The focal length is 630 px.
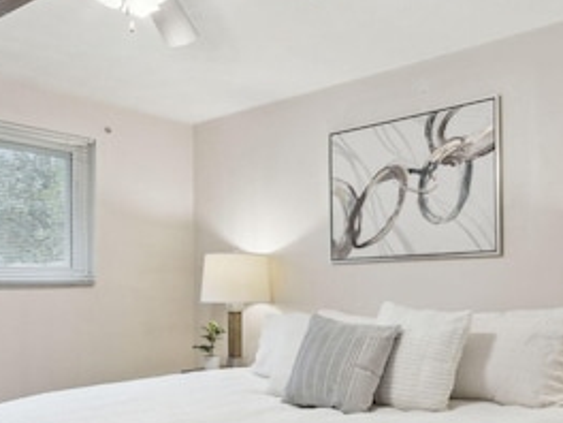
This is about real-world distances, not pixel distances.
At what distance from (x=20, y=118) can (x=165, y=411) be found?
2183 mm

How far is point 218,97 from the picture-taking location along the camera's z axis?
397 cm

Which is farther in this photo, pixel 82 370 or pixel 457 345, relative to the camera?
pixel 82 370

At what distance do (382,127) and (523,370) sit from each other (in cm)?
156

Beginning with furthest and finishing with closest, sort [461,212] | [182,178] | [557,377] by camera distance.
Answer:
[182,178] > [461,212] > [557,377]

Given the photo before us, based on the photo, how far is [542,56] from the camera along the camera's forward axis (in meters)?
2.97

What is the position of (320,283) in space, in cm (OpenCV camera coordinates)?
(23, 43, 370)

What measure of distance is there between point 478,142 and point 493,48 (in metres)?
0.44

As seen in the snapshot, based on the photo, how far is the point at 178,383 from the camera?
284cm

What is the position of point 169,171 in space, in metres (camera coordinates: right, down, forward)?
(-0.77, -0.25, 4.40)

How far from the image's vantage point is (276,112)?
405cm

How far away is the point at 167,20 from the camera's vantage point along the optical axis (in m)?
2.35

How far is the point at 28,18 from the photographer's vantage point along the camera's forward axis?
2.87m

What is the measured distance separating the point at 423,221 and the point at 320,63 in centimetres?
97

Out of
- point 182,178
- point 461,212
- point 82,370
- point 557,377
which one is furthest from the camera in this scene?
point 182,178

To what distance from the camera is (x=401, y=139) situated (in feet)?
11.1

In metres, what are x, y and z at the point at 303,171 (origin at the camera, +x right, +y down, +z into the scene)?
(0.13, -0.22, 3.85)

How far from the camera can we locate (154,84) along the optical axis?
374 centimetres

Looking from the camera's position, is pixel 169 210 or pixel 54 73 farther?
pixel 169 210

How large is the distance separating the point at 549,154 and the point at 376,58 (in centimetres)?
99

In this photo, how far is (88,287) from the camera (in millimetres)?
3825

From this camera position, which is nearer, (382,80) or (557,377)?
(557,377)

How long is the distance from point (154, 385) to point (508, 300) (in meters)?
1.68
